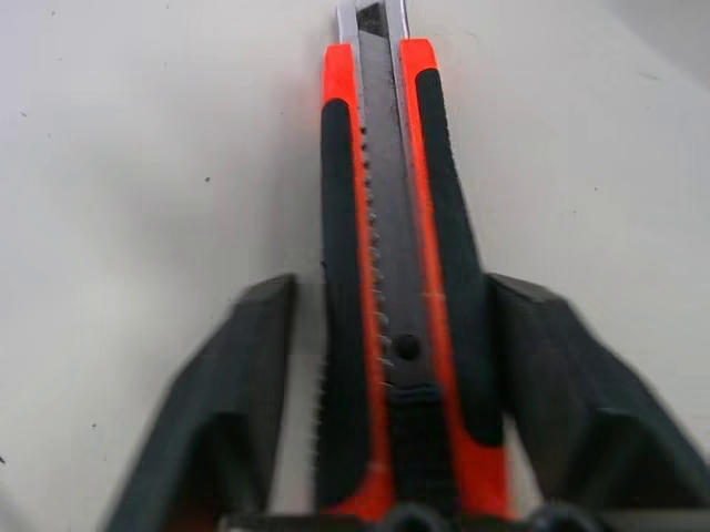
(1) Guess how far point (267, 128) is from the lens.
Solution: Its depth is about 10.8 cm.
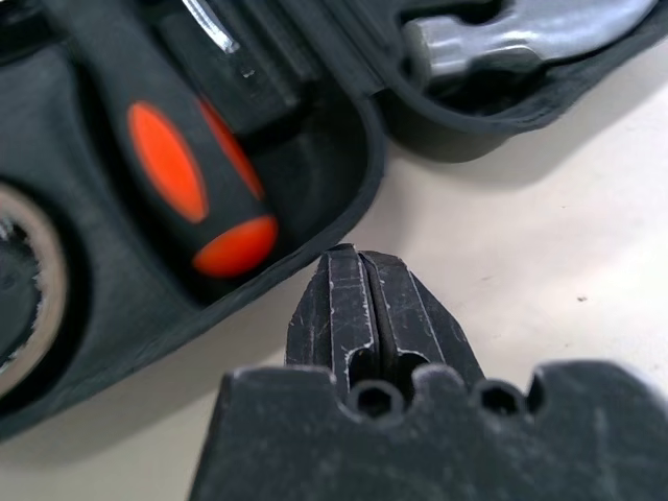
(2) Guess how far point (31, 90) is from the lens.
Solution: Its depth is about 10.8 cm.
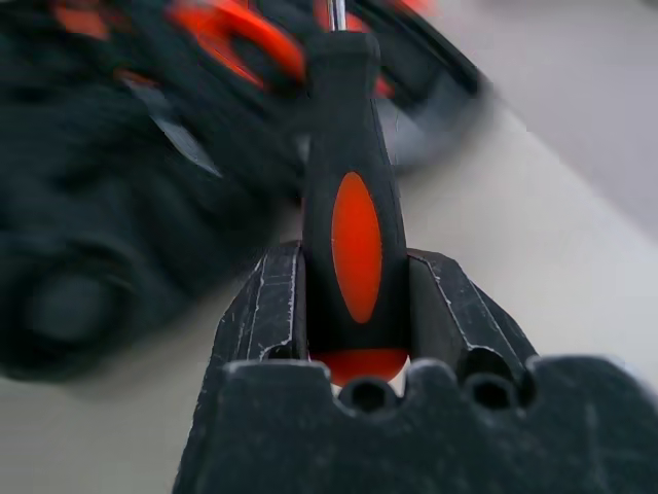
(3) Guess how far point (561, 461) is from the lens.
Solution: Its depth is about 4.8 cm.
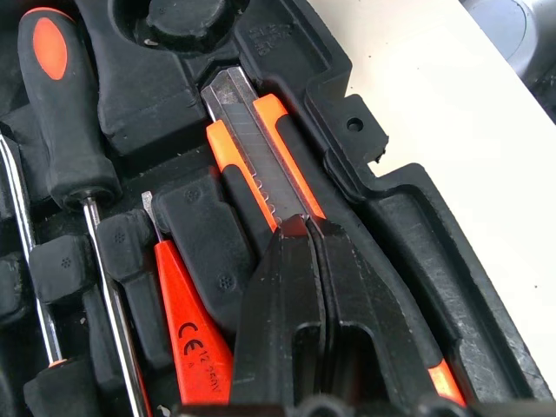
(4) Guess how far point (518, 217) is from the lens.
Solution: Its depth is about 11.5 cm.
